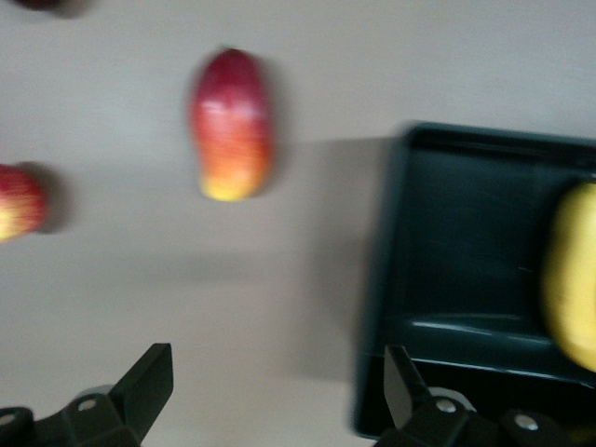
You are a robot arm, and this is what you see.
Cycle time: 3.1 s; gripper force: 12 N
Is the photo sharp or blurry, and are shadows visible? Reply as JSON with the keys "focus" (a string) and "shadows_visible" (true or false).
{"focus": "blurry", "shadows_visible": true}

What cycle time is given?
3.1 s

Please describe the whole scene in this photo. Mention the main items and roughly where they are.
A red and yellow mango-like fruit lies on a pale surface near the upper middle, with another red and yellow fruit partly in view at the left edge and a dark item cut off at the top left. On the right is a dark tray holding a yellow, banana-like item that runs out of view. Two black gripper fingers reach in from the bottom.

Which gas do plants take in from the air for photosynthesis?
Carbon dioxide

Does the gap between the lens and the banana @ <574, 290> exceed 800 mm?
no

